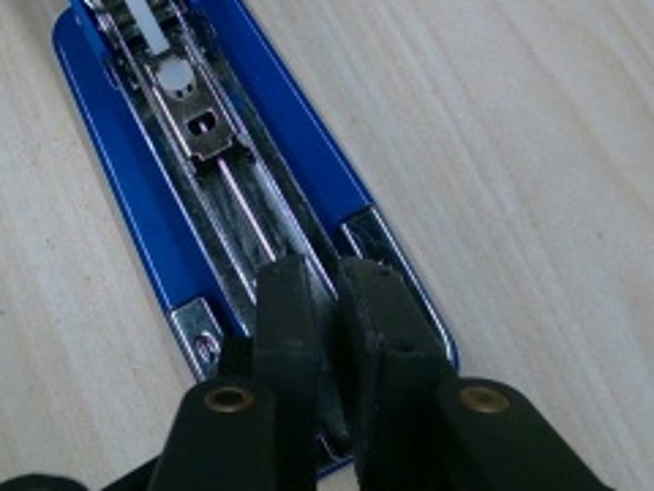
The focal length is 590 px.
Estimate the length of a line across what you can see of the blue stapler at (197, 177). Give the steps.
True span ≈ 5.2 cm
Opposite edges: (123, 214), (316, 118)
Apparent span = √((316 - 123)² + (214 - 118)²) = 216 px
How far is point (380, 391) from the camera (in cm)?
7.5
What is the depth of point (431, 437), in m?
0.072
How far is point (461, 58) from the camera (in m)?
0.156
